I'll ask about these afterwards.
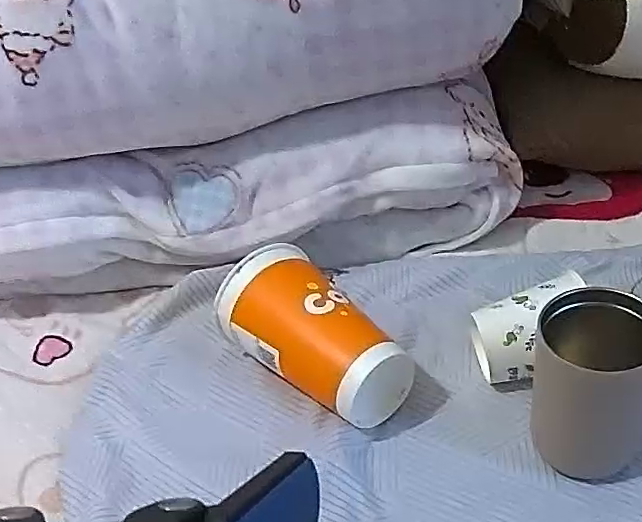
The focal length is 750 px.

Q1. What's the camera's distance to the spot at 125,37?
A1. about 547 mm

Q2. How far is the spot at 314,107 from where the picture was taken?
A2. about 624 mm

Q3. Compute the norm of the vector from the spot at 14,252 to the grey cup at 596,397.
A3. about 483 mm

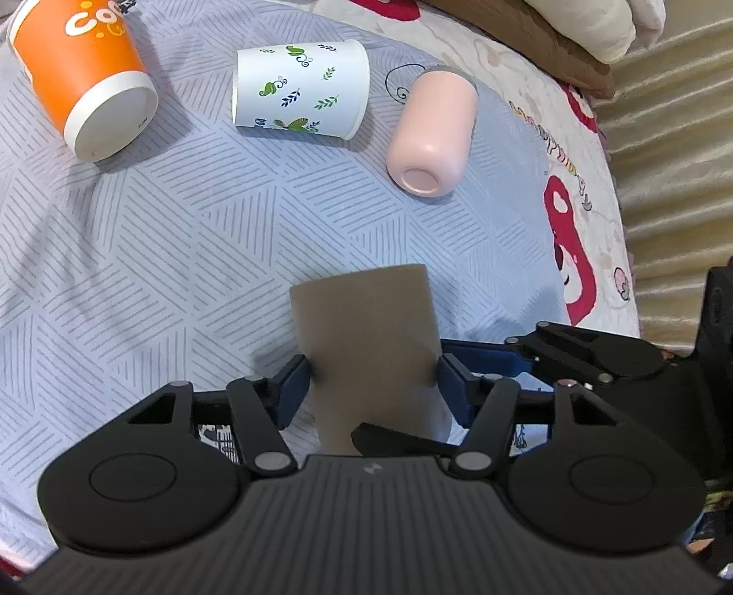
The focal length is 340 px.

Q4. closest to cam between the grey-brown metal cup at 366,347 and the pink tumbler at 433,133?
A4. the grey-brown metal cup

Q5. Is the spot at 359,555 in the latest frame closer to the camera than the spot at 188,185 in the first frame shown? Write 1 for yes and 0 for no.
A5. 1

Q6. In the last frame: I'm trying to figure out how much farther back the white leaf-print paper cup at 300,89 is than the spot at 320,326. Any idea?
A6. about 36 mm

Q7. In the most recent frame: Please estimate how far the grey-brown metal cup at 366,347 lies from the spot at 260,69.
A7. about 164 mm

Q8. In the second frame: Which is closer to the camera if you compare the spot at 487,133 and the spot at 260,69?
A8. the spot at 260,69

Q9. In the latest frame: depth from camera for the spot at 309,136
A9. about 229 mm

